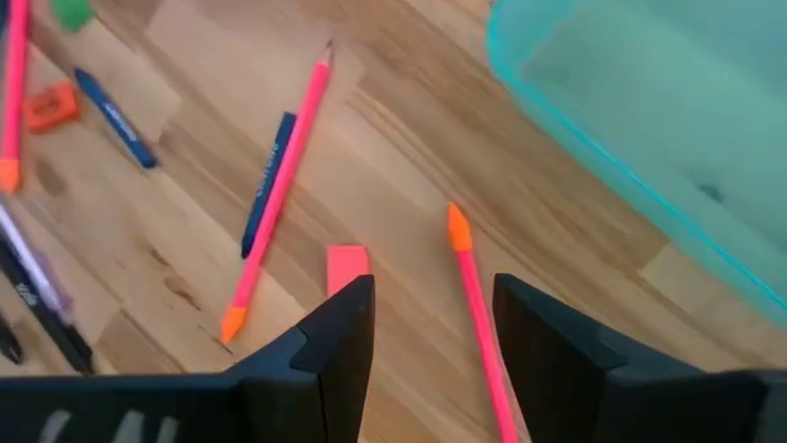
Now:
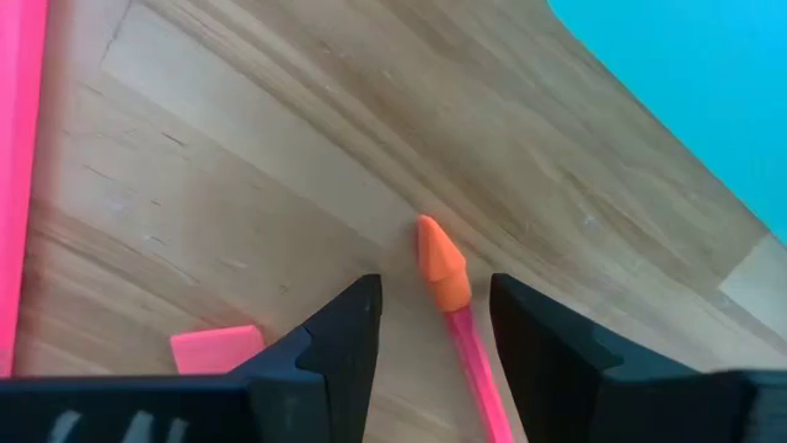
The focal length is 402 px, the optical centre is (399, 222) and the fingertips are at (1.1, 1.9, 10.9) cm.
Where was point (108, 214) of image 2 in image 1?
[318, 191]
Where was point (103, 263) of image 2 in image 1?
[309, 212]
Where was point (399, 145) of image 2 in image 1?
[446, 170]
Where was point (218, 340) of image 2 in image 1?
[346, 251]
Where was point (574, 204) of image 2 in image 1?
[538, 209]
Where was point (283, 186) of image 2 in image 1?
[392, 186]
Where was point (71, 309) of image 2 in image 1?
[291, 231]
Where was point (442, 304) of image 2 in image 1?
[455, 247]
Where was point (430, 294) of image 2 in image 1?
[450, 243]
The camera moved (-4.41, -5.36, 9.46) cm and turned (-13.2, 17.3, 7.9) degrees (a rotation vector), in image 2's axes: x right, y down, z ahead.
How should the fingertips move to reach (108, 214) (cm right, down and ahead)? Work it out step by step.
In image 1: (318, 191)
Lens distortion: small
With the camera's turn undone = (318, 191) rotated by (13.2, -17.3, -7.9) degrees = (160, 107)
Disparity in y = 107 − 214 = -107 px
Pixels from centre = 107 − 222 = -115 px
Depth = (focal length × move down − pixels from centre × move ahead) / disparity = (402 × (-5.36) − (-115) × 9.46) / (-107) = (-2154.72 − (-1087.9)) / (-107) = -1066.82 / (-107) = 10.0 cm
Right of the camera = (x − centre x) × depth / focal length = (108 − 399) × 10.0 / 402 = -7.2 cm
Down from the camera = (y − centre y) × depth / focal length = (214 − 222) × 10.0 / 402 = -0.2 cm
Offset = (right, down, depth) − fingertips = (-7.2, -0.2, 10.0) − (1.1, 1.9, 10.9) = (-8.3, -2.1, -0.9) cm
Between the fingers? no
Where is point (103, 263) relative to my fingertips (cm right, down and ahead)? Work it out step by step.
In image 1: (309, 212)
Lens distortion: small
With the camera's turn undone = (309, 212) rotated by (13.2, -17.3, -7.9) degrees = (154, 133)
Disparity in y = 133 − 263 = -130 px
Pixels from centre = 133 − 222 = -89 px
Depth = (focal length × move down − pixels from centre × move ahead) / disparity = (402 × (-5.36) − (-89) × 9.46) / (-130) = (-2154.72 − (-841.94)) / (-130) = -1312.78 / (-130) = 10.1 cm
Right of the camera = (x − centre x) × depth / focal length = (103 − 399) × 10.1 / 402 = -7.4 cm
Down from the camera = (y − centre y) × depth / focal length = (263 − 222) × 10.1 / 402 = 1.0 cm
Offset = (right, down, depth) − fingertips = (-7.4, 1.0, 10.1) − (1.1, 1.9, 10.9) = (-8.5, -0.9, -0.8) cm
Between the fingers? no
